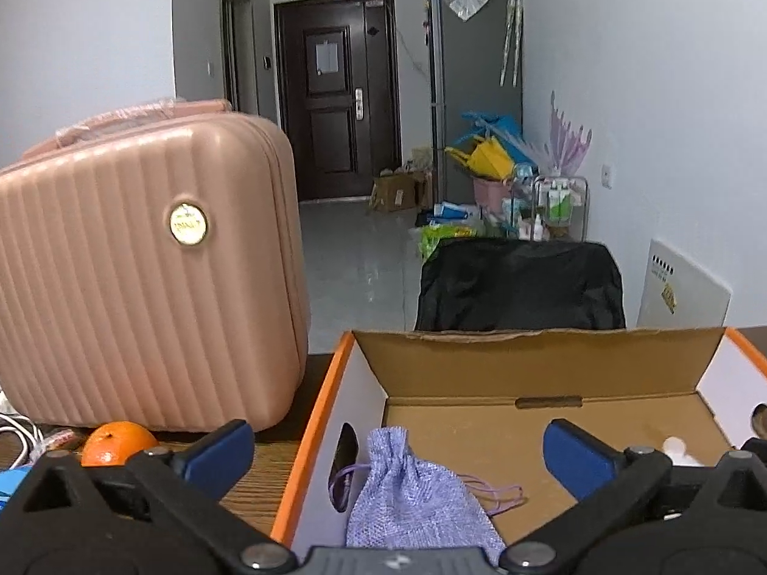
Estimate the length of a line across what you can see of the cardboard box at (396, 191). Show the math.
Real size ≈ 39.9 cm
Edges: (371, 193), (415, 191)
Size in pixels = √((415 - 371)² + (193 - 191)²) = 44 px
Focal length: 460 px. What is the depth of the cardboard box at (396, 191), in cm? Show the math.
Distance = focal length × real size / size in pixels = 460 × 39.9 / 44 = 417.1 cm
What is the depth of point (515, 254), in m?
1.079
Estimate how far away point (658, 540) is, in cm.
5.6
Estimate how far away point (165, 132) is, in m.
0.229
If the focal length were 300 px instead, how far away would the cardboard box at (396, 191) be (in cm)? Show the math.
Distance = focal length × real size / size in pixels = 300 × 39.9 / 44 = 272.0 cm
